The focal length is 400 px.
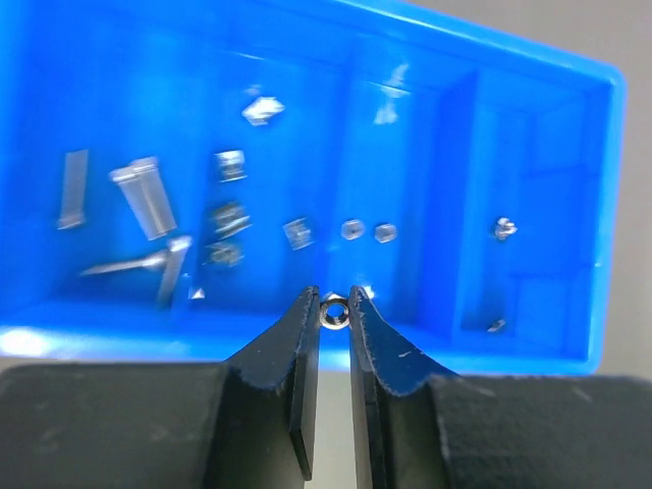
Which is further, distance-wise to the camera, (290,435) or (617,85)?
(617,85)

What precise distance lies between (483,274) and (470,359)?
0.10 m

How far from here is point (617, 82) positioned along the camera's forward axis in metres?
0.25

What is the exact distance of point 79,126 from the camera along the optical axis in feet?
0.80

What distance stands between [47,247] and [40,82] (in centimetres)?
9.1

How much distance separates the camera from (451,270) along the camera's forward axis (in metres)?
0.26

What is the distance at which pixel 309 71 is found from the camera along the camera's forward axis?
0.28 m

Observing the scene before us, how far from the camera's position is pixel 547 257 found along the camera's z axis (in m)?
0.29

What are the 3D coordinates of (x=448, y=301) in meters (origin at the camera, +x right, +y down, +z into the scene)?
(0.077, 0.036, 0.260)

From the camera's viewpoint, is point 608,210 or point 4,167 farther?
point 608,210

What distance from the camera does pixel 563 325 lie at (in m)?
0.27

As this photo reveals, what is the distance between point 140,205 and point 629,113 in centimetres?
41.8

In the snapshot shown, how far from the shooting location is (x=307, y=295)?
131 millimetres

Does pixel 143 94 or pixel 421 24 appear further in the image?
pixel 143 94

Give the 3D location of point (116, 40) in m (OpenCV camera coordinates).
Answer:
(-0.134, -0.128, 0.245)

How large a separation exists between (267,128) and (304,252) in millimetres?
88

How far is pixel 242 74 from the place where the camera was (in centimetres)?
26.8
